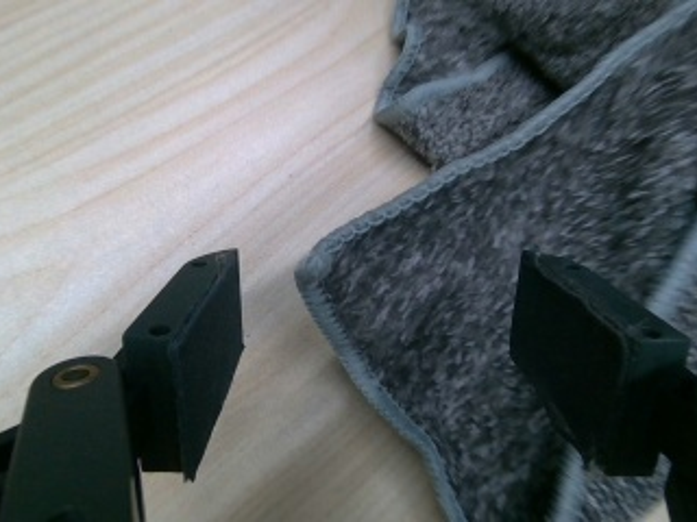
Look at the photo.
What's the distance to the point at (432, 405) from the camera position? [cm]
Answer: 11 cm
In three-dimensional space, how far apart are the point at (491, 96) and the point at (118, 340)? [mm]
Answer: 141 mm
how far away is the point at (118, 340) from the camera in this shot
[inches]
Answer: 5 in
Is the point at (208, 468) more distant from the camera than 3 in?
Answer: yes
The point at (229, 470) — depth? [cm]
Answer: 11 cm
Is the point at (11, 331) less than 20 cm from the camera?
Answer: yes
